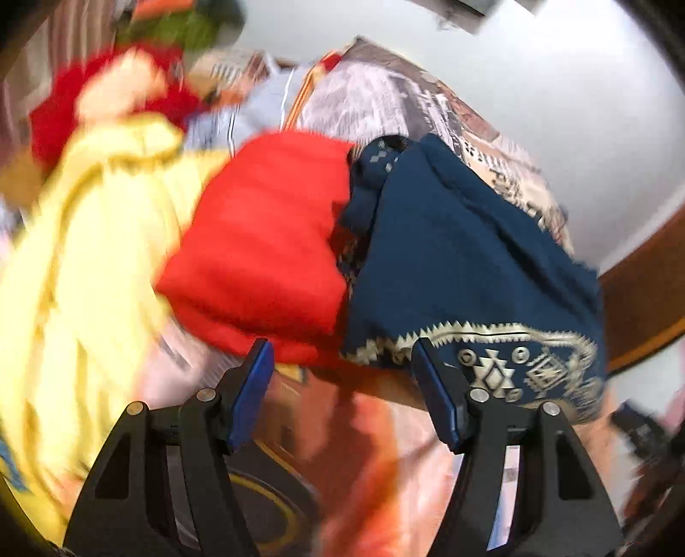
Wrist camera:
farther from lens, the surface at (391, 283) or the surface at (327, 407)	The surface at (327, 407).
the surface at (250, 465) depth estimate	12.5 cm.
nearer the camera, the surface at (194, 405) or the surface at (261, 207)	The surface at (194, 405).
